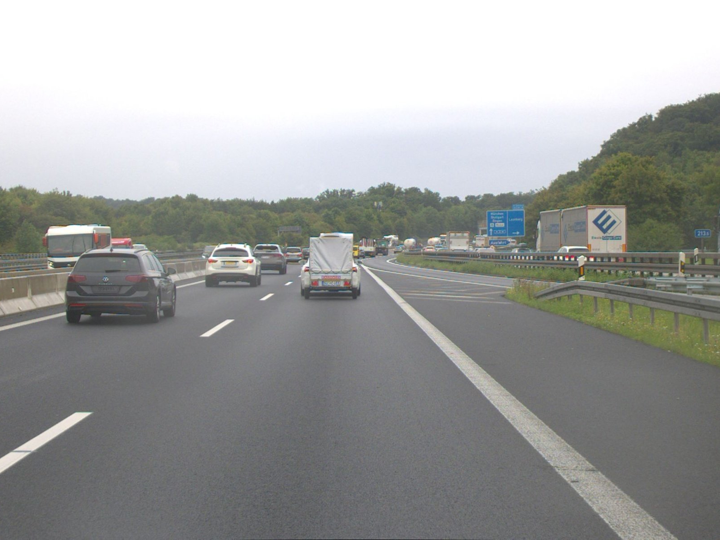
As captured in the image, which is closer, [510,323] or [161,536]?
[161,536]

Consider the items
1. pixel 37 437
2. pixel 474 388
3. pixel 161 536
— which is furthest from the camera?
pixel 474 388

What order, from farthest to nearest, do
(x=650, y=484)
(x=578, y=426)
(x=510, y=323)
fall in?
(x=510, y=323), (x=578, y=426), (x=650, y=484)

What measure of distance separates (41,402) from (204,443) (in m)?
3.43

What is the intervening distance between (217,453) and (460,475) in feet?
6.49

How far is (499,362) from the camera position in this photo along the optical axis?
2020 centimetres

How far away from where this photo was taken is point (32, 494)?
965 cm

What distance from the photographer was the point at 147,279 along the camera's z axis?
2884cm

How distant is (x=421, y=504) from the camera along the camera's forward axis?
9.18m

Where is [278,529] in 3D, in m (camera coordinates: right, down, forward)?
(-0.44, 1.40, 8.36)

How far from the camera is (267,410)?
47.4 feet

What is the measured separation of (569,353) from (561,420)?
8523 mm

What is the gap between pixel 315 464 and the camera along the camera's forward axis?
1086 cm

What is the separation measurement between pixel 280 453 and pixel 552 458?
6.51 feet

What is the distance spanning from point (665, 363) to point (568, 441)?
331 inches

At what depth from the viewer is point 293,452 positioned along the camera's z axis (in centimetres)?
1156

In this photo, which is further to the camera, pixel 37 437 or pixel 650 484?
pixel 37 437

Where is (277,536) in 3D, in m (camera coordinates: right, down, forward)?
(-0.44, 1.40, 8.17)

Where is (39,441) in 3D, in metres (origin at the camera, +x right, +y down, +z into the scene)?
(-2.49, 1.33, 11.99)

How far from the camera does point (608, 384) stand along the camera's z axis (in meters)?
17.4

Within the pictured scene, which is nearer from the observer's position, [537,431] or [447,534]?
[447,534]

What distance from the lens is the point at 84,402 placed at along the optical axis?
50.3 feet

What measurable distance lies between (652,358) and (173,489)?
1258 centimetres
